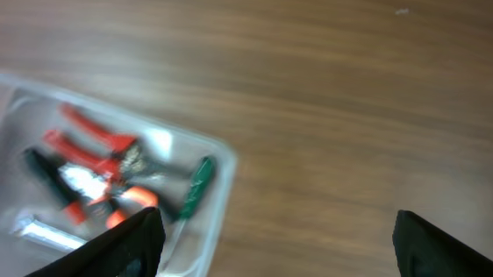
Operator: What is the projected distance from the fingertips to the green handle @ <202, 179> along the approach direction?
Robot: 18.6 cm more.
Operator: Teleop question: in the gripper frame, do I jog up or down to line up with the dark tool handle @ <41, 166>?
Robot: It's down.
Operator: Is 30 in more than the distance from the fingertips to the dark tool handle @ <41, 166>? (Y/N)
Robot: Y
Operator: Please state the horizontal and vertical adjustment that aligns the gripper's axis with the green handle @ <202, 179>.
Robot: You'd move 8.6 cm left and 12.2 cm down.
